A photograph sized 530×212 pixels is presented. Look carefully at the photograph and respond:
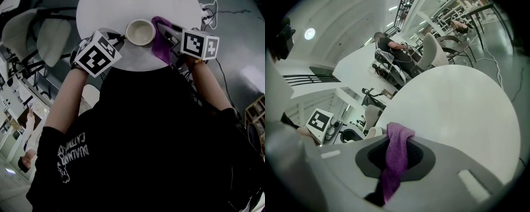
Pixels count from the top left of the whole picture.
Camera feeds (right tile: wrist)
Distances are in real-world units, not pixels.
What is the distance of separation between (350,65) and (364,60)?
2.779 ft

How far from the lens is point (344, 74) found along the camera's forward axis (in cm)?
262.3

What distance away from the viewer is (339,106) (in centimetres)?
346.3

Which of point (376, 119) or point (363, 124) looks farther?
point (363, 124)

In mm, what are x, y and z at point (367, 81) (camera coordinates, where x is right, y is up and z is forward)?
(-1532, 1114, 2945)

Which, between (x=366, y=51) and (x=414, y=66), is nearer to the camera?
(x=414, y=66)

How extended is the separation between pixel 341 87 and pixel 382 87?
80.79 inches

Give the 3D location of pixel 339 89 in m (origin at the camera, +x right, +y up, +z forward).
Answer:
(-2.524, 0.603, 2.118)

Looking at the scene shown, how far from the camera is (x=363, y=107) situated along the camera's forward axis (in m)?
2.456

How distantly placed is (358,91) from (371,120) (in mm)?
2712

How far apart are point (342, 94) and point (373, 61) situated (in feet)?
6.921

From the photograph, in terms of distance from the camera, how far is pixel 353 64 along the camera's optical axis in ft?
8.476

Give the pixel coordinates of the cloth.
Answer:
(396, 151)

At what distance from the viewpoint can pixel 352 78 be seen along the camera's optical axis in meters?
2.761

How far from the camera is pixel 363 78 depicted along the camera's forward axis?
113.01 inches

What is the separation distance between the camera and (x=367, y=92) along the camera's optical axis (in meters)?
1.600

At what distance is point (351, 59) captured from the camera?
2.487 m

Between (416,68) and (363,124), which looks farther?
(363,124)
